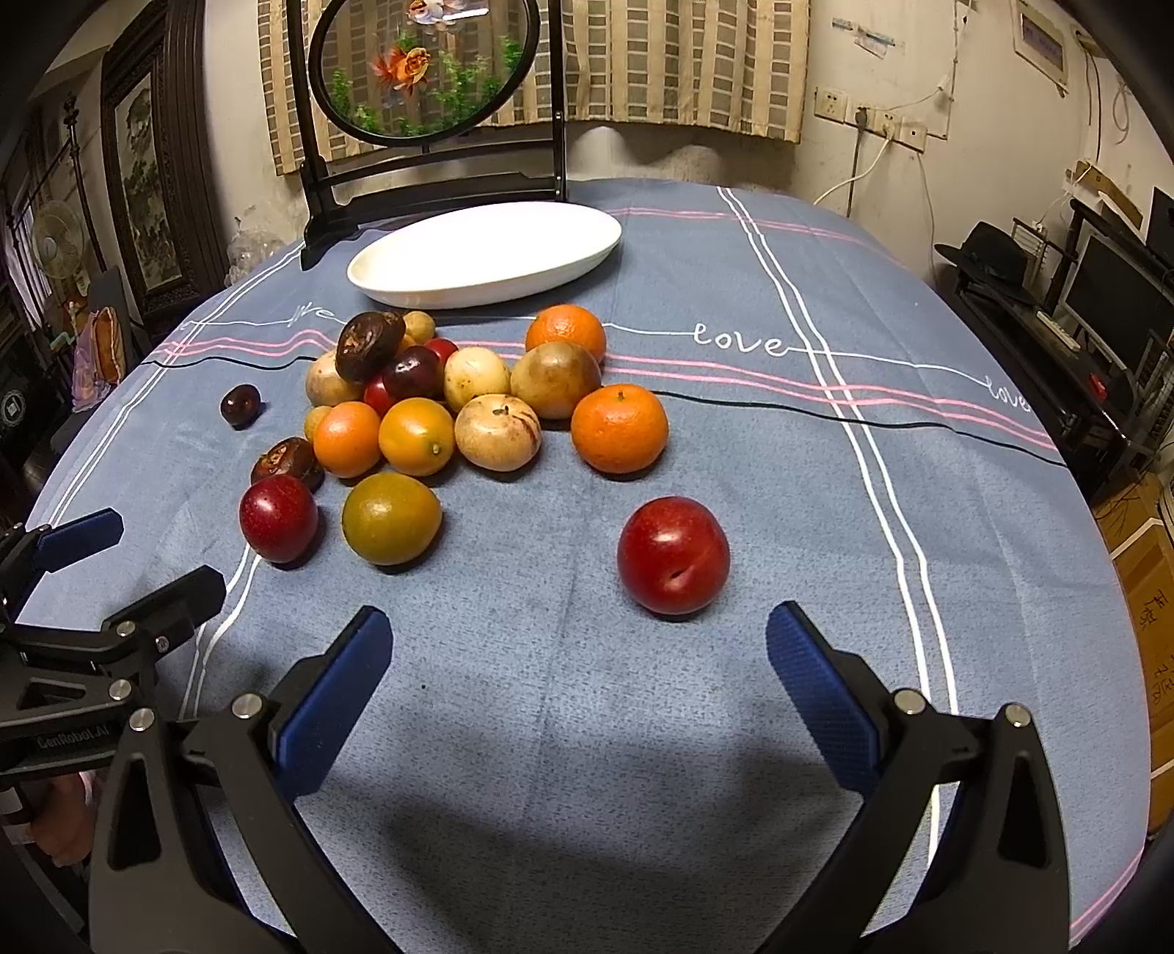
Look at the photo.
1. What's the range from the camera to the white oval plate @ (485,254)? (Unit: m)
Roughly 0.406 m from the viewpoint.
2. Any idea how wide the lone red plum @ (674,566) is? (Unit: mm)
39 mm, roughly.
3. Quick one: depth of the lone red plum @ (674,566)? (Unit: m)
It's 0.143 m away.
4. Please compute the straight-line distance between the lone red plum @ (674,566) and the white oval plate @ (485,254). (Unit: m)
0.386 m
